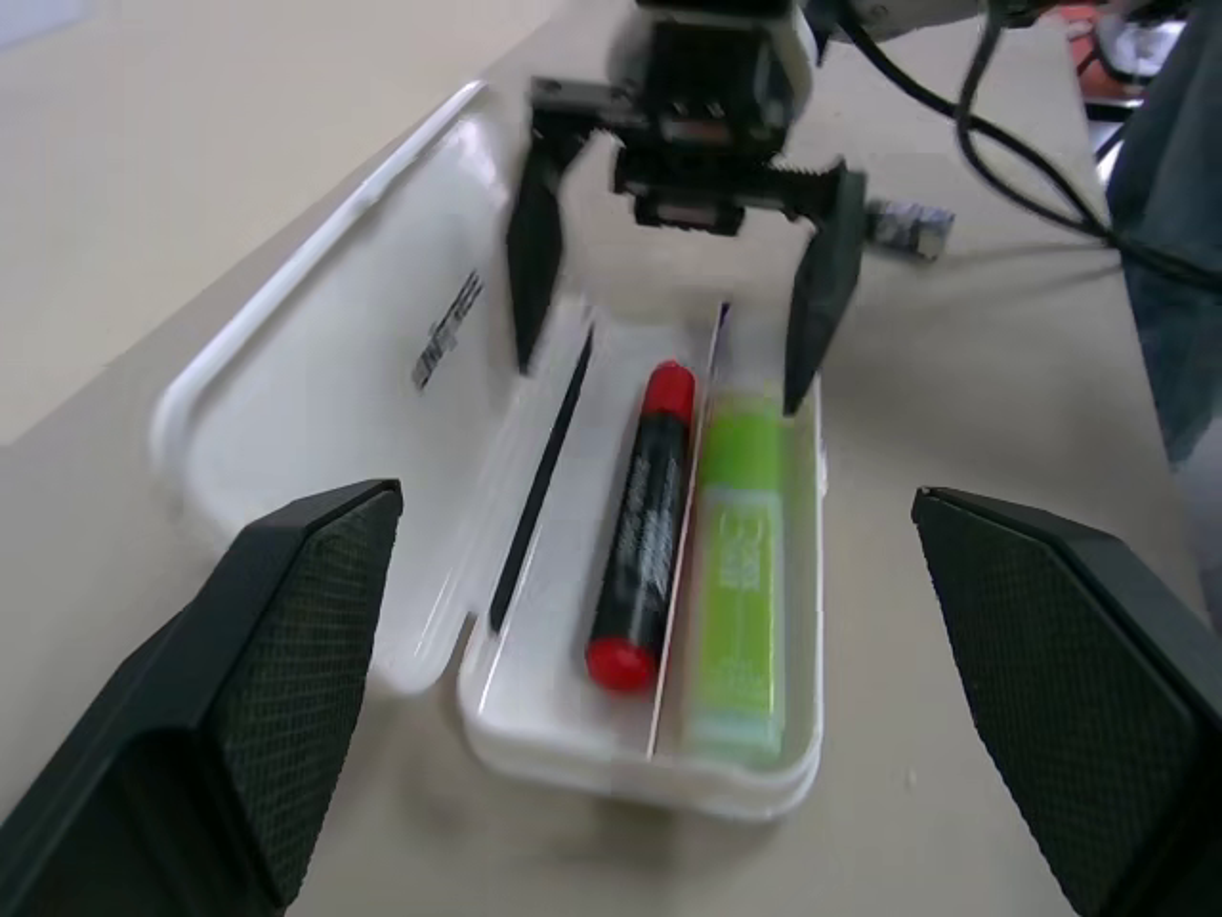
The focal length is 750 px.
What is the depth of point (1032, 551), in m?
0.076
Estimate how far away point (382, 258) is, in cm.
19.2
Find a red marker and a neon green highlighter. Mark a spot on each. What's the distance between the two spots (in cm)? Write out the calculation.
Red marker: pixel (644, 526), depth: about 21.9 cm
Neon green highlighter: pixel (739, 575), depth: about 21.0 cm
Difference across the image: about 2.9 cm
Depth difference = 21.9 - 21.0 = 0.9 cm
Distance = sqrt(difference across the image^2 + depth difference^2) = sqrt(2.9^2 + 0.9^2) = 3.0 cm
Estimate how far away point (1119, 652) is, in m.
0.063
